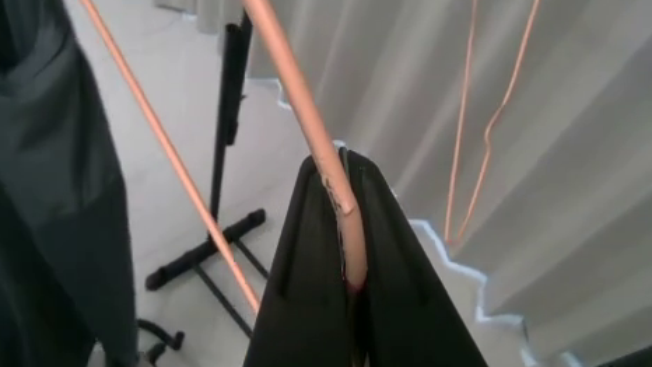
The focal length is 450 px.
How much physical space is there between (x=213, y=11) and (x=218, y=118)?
1031mm

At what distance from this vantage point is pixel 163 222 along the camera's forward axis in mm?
1293

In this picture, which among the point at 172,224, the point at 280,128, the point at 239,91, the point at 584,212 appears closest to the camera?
the point at 239,91

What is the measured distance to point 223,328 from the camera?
3.837ft

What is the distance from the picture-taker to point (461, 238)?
1.39 meters

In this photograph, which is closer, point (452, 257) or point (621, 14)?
point (621, 14)

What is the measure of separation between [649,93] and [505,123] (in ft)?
1.00

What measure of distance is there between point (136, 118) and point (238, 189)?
0.43 meters

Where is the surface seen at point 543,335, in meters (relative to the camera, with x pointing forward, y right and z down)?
(1.310, 0.607, 0.427)

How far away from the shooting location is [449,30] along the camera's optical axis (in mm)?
1116

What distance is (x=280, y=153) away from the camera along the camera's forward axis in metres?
1.56

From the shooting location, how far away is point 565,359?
1.33 metres

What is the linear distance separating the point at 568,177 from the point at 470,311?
20.40 inches

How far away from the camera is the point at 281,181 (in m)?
1.50

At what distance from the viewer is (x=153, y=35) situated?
172.8 centimetres

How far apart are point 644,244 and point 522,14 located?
0.56 m

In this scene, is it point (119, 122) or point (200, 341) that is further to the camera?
point (119, 122)

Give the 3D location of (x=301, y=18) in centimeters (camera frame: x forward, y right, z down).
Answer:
(145.3, -8.6, -53.7)

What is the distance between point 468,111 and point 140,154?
0.99 meters

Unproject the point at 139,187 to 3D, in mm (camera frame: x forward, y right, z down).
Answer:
(1340, -576, 9)

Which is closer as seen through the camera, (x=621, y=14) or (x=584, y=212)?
(x=621, y=14)

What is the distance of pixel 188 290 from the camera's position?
1.20m

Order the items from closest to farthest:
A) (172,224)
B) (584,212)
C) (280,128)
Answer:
1. (584,212)
2. (172,224)
3. (280,128)
